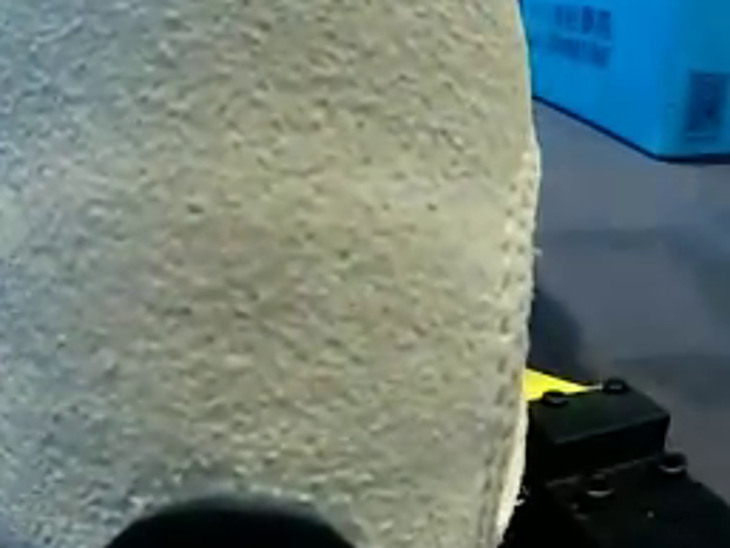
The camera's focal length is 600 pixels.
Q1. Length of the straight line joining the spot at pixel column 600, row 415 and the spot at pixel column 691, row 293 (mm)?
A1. 165 mm.

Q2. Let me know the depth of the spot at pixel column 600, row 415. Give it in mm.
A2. 86 mm.

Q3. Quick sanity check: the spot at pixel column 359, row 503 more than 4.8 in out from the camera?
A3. No.

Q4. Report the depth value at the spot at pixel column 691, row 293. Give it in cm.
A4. 21.9 cm.

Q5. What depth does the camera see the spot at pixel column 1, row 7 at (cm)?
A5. 4.9 cm.

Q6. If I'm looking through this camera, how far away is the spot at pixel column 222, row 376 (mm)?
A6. 54 mm.

